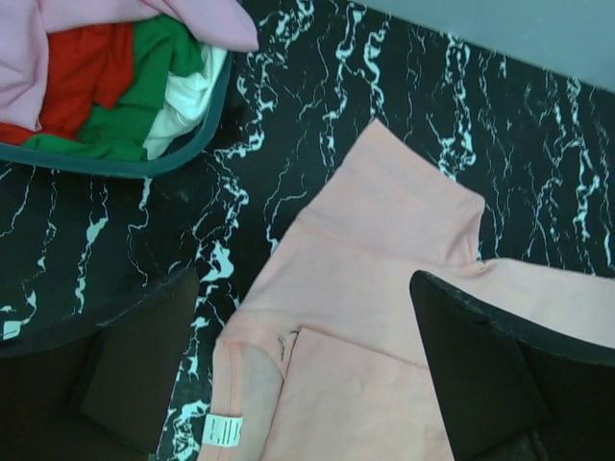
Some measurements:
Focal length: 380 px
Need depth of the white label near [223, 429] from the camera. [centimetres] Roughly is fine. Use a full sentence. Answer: From the lens, the white label near [223, 429] is about 34 cm away.
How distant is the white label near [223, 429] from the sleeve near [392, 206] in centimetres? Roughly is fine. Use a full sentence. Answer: The 3D distance between the sleeve near [392, 206] and the white label near [223, 429] comes to 30 cm.
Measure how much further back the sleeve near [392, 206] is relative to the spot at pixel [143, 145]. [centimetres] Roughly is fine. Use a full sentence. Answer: The range offset of the sleeve near [392, 206] beyond the spot at pixel [143, 145] is 8 cm.
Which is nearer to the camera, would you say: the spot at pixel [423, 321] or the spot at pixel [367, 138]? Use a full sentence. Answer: Weighing the spot at pixel [423, 321] against the spot at pixel [367, 138] for camera distance, the nearer is the spot at pixel [423, 321].
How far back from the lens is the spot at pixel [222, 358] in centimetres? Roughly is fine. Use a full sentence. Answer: In camera coordinates, the spot at pixel [222, 358] has a depth of 36 cm.
